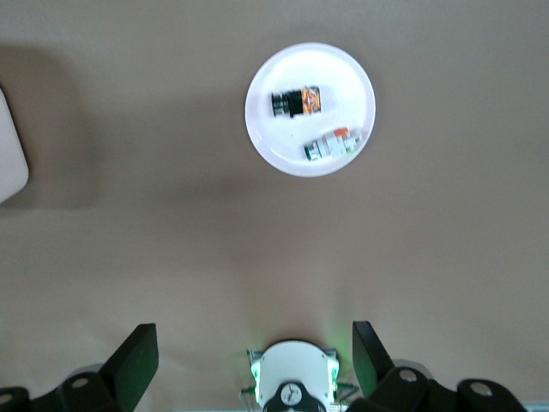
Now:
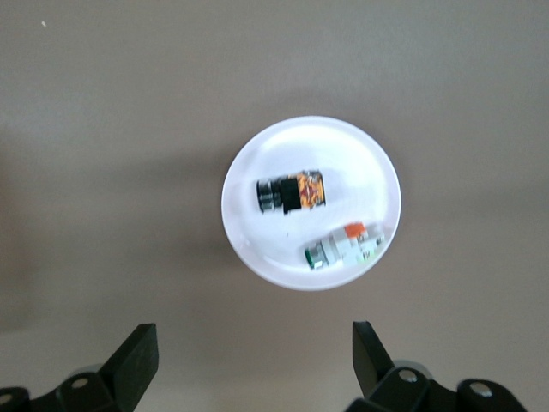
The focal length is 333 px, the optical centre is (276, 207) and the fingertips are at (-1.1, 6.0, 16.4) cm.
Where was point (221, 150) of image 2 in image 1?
[245, 68]
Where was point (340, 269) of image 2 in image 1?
[329, 161]
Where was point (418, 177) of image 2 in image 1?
[389, 94]
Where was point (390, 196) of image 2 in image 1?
[368, 108]
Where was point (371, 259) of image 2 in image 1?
[352, 153]
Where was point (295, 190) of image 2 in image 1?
[299, 100]
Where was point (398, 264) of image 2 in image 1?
[371, 160]
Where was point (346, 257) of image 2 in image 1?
[334, 151]
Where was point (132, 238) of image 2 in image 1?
[176, 135]
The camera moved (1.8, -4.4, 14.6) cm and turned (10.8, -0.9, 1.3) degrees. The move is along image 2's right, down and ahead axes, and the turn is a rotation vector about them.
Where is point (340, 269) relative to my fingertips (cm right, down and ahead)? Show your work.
In image 1: (329, 161)
Lens distortion: small
With the camera's turn undone = (329, 161) rotated by (-10.8, 0.9, -1.3) degrees = (334, 223)
Shift in y = 223 - 269 = -46 px
Pixels from centre = 223 - 207 = 16 px
Depth = (focal length × move down - pixels from centre × move ahead) / shift = (333 × (-4.4) - 16 × 14.6) / (-46) = (-1465.2 - 233.6) / (-46) = -1698.8 / (-46) = 36.9 cm
Right of the camera = (x - centre x) × depth / focal length = (340 - 276) × 36.9 / 333 = 7.1 cm
Down from the camera = (y - centre y) × depth / focal length = (269 - 207) × 36.9 / 333 = 6.9 cm
Offset = (right, down, depth) - fingertips = (7.1, 6.9, 36.9) - (-1.1, 6.0, 16.4) = (8.2, 0.9, 20.5) cm
Between the fingers? no
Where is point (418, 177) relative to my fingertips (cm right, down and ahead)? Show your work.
In image 1: (389, 94)
Lens distortion: small
With the camera's turn undone = (389, 94) rotated by (-10.8, 0.9, -1.3) degrees = (388, 158)
Shift in x = 388 - 418 = -30 px
Pixels from centre = 388 - 276 = 112 px
Depth = (focal length × move right - pixels from centre × move ahead) / shift = (333 × 1.8 - 112 × 14.6) / (-30) = (599.4 - 1635.2) / (-30) = -1035.8 / (-30) = 34.5 cm
Right of the camera = (x - centre x) × depth / focal length = (418 - 276) × 34.5 / 333 = 14.7 cm
Down from the camera = (y - centre y) × depth / focal length = (177 - 207) × 34.5 / 333 = -3.1 cm
Offset = (right, down, depth) - fingertips = (14.7, -3.1, 34.5) - (-1.1, 6.0, 16.4) = (15.8, -9.1, 18.1) cm
Between the fingers? no
